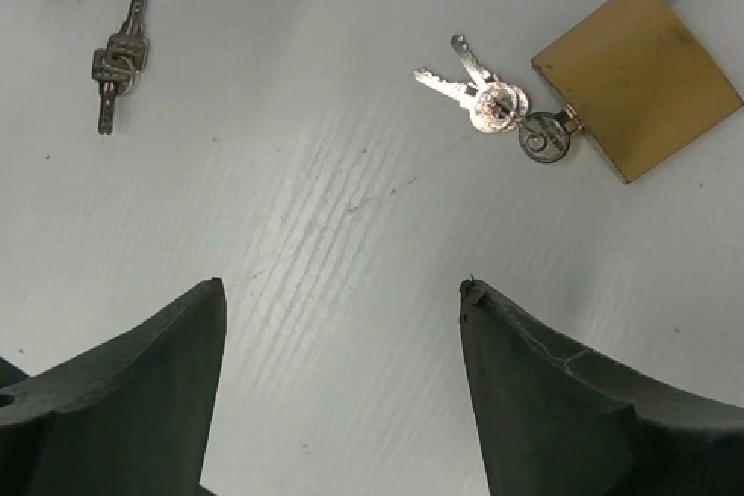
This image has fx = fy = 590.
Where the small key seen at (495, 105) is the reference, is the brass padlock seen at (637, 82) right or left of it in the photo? right
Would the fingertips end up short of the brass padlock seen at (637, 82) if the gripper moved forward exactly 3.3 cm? Yep
